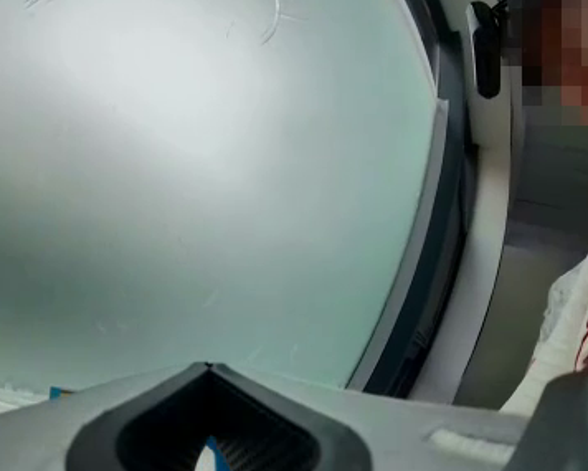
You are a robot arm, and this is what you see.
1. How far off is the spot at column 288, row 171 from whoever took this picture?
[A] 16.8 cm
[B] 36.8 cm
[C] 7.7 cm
[B] 36.8 cm
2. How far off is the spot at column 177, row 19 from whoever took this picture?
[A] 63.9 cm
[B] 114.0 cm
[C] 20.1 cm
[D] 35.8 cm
[C] 20.1 cm
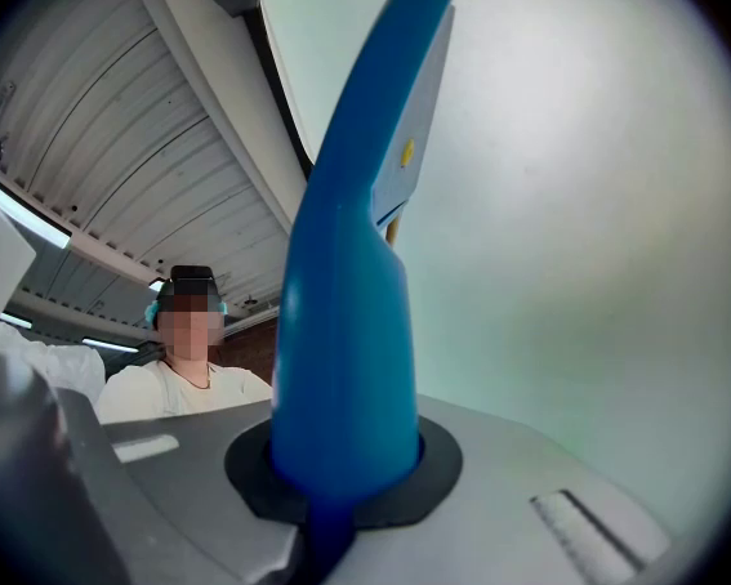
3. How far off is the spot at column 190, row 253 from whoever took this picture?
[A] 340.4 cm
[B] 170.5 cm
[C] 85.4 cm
[B] 170.5 cm
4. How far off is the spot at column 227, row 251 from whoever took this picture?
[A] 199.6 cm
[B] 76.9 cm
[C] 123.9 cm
[A] 199.6 cm
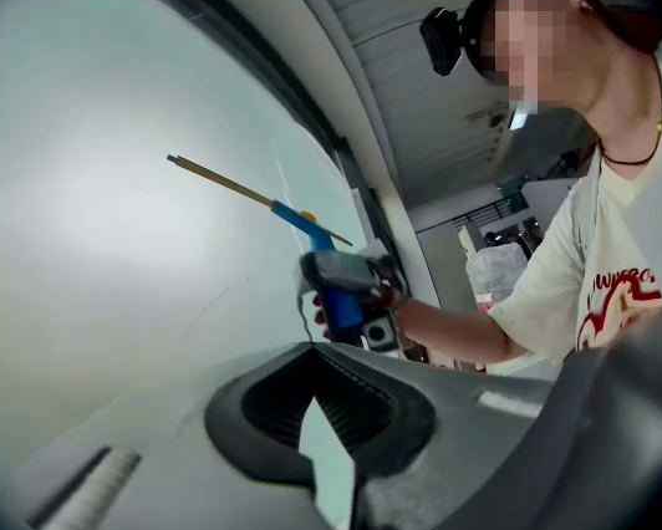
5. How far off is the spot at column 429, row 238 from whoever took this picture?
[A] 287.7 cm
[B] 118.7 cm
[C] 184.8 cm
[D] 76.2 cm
[C] 184.8 cm
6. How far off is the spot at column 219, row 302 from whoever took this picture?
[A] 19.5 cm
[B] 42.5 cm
[A] 19.5 cm
